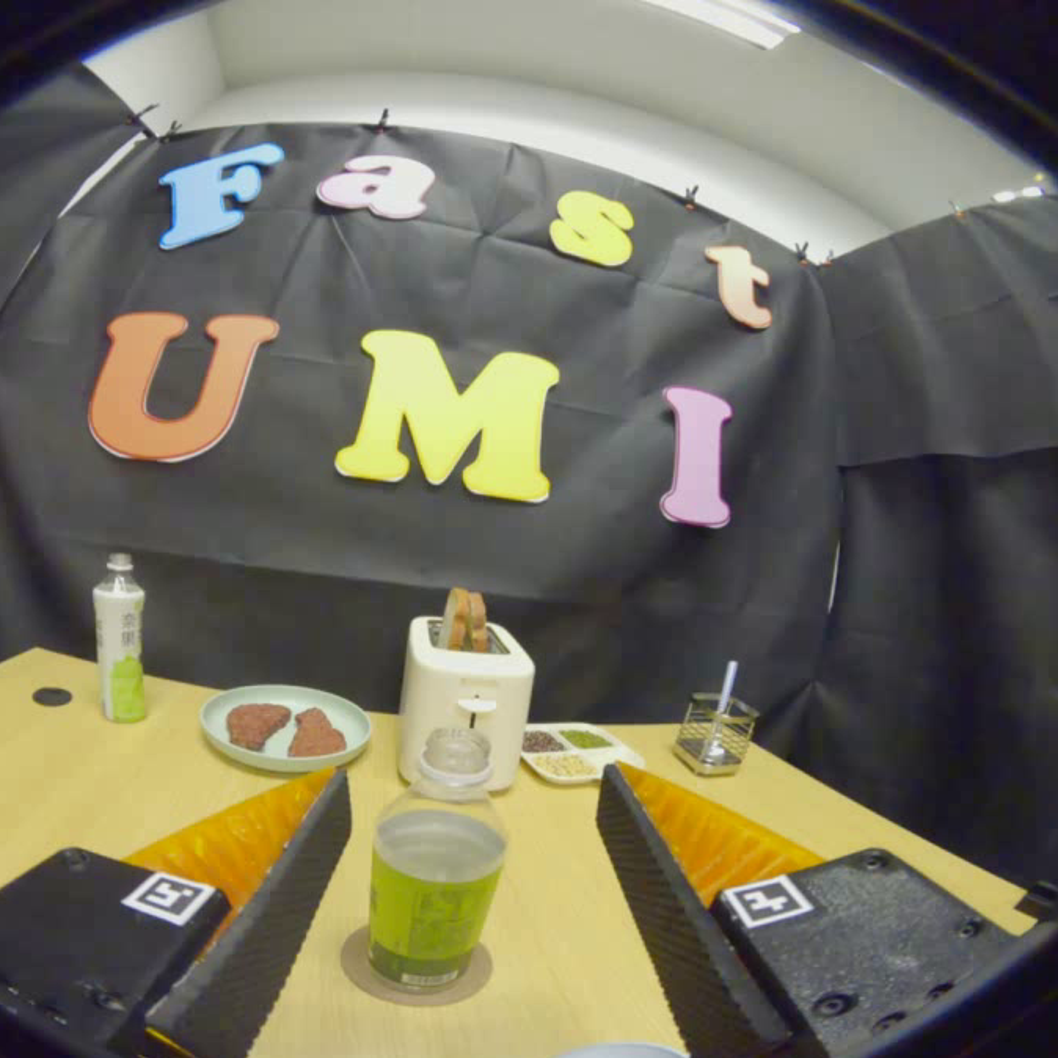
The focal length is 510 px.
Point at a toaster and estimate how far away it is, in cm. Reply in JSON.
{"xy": [466, 688], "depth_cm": 45.7}
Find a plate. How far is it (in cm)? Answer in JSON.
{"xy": [292, 696], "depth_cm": 62.6}
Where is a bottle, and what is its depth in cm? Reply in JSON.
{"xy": [426, 915], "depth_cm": 16.4}
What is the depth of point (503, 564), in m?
0.79
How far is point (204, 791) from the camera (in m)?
0.38
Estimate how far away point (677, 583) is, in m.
0.86
